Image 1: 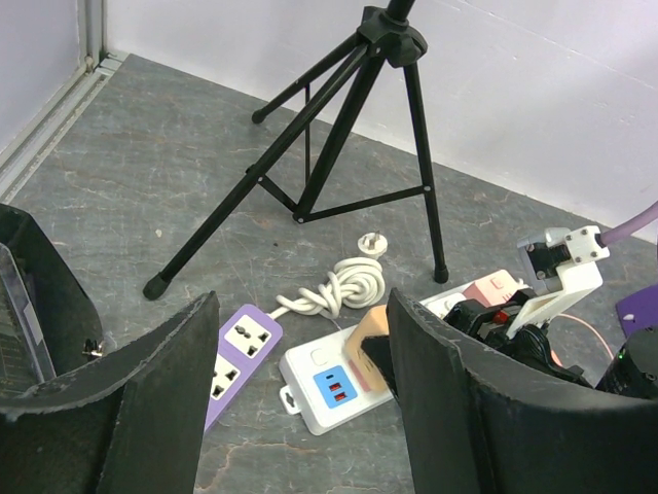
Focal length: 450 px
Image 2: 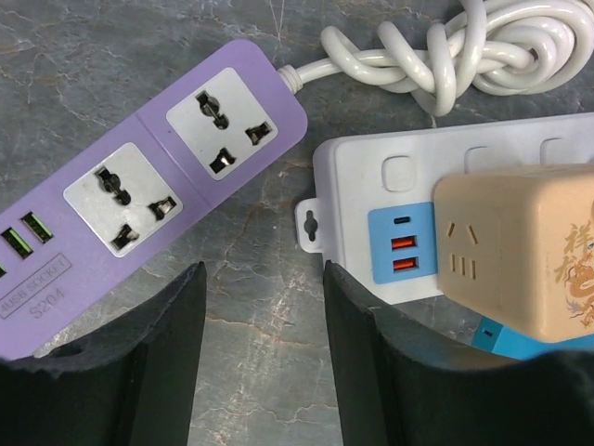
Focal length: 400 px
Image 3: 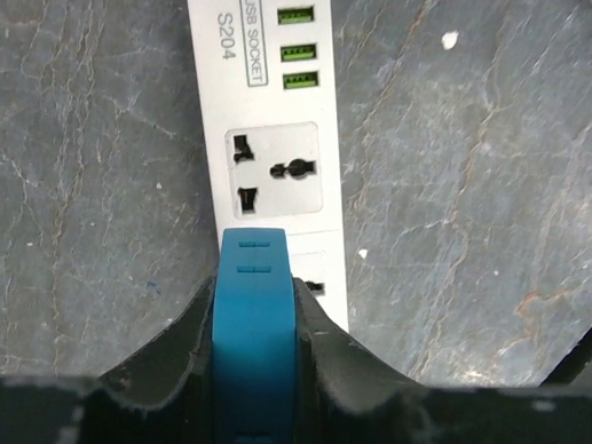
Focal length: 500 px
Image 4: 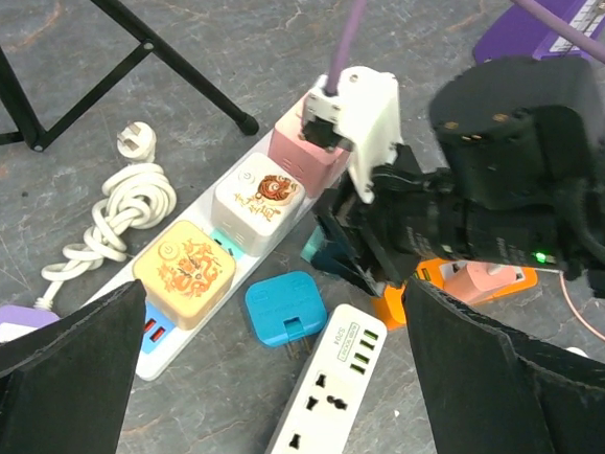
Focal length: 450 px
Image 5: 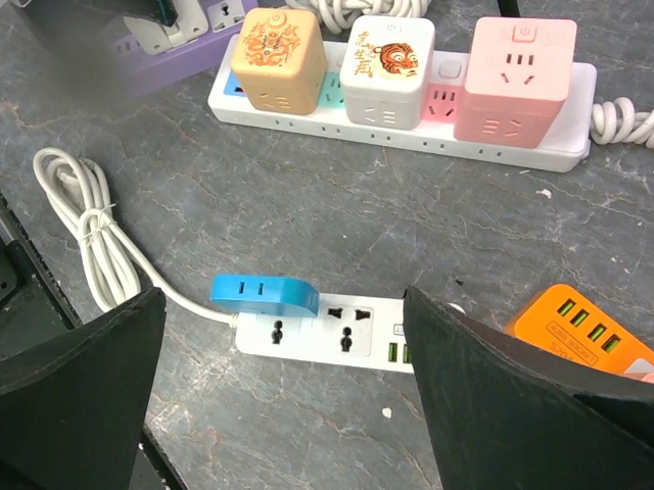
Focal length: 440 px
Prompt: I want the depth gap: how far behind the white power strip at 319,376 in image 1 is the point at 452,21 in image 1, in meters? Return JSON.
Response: {"answer_m": 0.233}

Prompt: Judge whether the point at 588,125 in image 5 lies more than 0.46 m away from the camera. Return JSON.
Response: {"answer": false}

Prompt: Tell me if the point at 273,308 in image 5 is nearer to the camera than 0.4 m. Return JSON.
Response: {"answer": true}

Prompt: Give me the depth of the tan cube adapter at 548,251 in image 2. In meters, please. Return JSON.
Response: {"answer_m": 0.133}

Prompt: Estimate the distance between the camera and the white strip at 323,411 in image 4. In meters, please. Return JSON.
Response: {"answer_m": 0.348}

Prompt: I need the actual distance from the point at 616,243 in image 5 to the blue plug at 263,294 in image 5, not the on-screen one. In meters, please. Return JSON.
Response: {"answer_m": 0.256}

